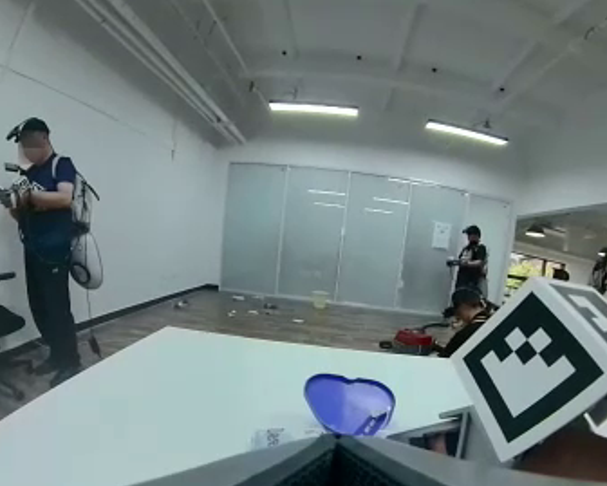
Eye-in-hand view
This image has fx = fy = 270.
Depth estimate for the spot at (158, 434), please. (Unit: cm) Roughly 21.7 centimetres
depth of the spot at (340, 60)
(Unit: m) Roughly 3.715 metres
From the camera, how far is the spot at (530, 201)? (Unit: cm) Roughly 389.7 centimetres
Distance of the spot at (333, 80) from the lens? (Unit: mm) Roughly 4051 millimetres
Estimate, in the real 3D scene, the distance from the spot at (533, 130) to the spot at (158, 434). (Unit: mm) Roughly 5789 millimetres
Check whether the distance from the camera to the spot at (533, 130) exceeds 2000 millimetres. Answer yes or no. Yes
